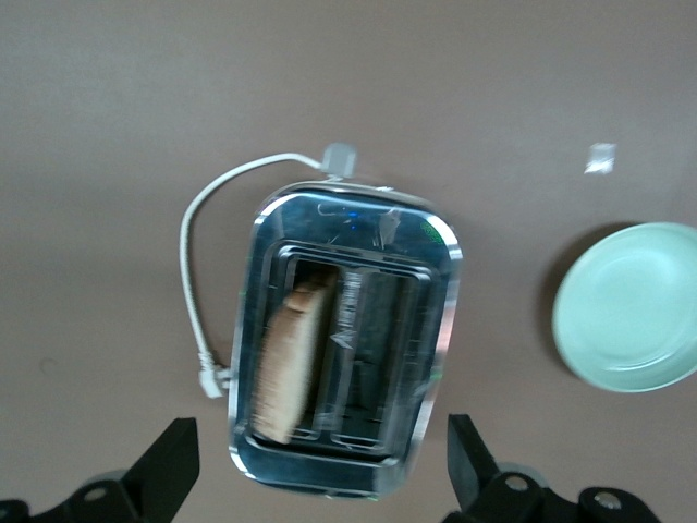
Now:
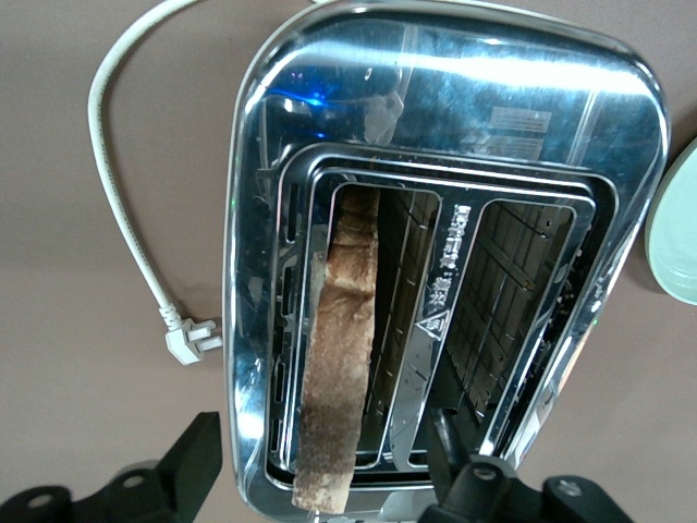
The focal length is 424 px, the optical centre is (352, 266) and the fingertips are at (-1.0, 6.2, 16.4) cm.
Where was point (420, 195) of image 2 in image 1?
[340, 269]
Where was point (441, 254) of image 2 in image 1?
[347, 298]
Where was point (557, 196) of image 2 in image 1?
[403, 271]
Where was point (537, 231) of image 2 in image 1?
[404, 292]
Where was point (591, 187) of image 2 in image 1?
[420, 269]
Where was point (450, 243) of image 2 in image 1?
[351, 292]
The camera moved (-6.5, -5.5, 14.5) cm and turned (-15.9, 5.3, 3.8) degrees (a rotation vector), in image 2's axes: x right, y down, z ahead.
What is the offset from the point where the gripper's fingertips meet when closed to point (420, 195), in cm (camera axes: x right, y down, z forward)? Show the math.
In image 1: (340, 269)
Lens distortion: small
Without the rotation = (340, 269) rotated by (15.9, -5.3, -3.8) degrees = (295, 150)
Disparity in x = 295 - 420 = -125 px
Pixels from centre = 295 - 352 = -57 px
Depth = (focal length · move right - pixels from centre · move ahead) / disparity = (424 · (-6.5) - (-57) · 14.5) / (-125) = (-2756 - (-826.5)) / (-125) = -1929.5 / (-125) = 15.4 cm
Right of the camera = (x - centre x) · depth / focal length = (420 - 352) · 15.4 / 424 = 2.5 cm
Down from the camera = (y - centre y) · depth / focal length = (195 - 266) · 15.4 / 424 = -2.6 cm
From the fingertips = (right, down, depth) - fingertips = (2.5, -2.6, 15.4) - (-1.0, 6.2, 16.4) = (3.5, -8.8, -1.0) cm
Between the fingers? no
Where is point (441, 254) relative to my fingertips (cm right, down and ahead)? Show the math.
In image 1: (347, 298)
Lens distortion: small
Without the rotation = (347, 298) rotated by (15.9, -5.3, -3.8) degrees = (305, 181)
Disparity in x = 305 - 441 = -136 px
Pixels from centre = 305 - 352 = -47 px
Depth = (focal length · move right - pixels from centre · move ahead) / disparity = (424 · (-6.5) - (-47) · 14.5) / (-136) = (-2756 - (-681.5)) / (-136) = -2074.5 / (-136) = 15.3 cm
Right of the camera = (x - centre x) · depth / focal length = (441 - 352) · 15.3 / 424 = 3.2 cm
Down from the camera = (y - centre y) · depth / focal length = (254 - 266) · 15.3 / 424 = -0.4 cm
From the fingertips = (right, down, depth) - fingertips = (3.2, -0.4, 15.3) - (-1.0, 6.2, 16.4) = (4.2, -6.6, -1.1) cm
Between the fingers? no
